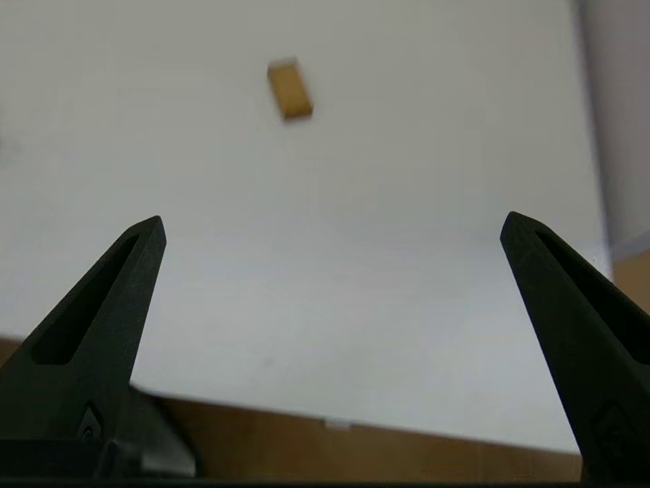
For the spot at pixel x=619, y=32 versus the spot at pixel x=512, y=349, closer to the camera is the spot at pixel x=512, y=349.
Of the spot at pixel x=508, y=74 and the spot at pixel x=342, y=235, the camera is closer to the spot at pixel x=342, y=235.
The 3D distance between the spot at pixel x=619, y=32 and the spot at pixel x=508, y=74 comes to 111 millimetres.
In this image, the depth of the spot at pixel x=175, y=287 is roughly 355 millimetres.
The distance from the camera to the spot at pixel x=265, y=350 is 350 millimetres.
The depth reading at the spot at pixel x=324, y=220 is 401 millimetres.
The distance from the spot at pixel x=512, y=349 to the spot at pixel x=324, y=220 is 197 millimetres.
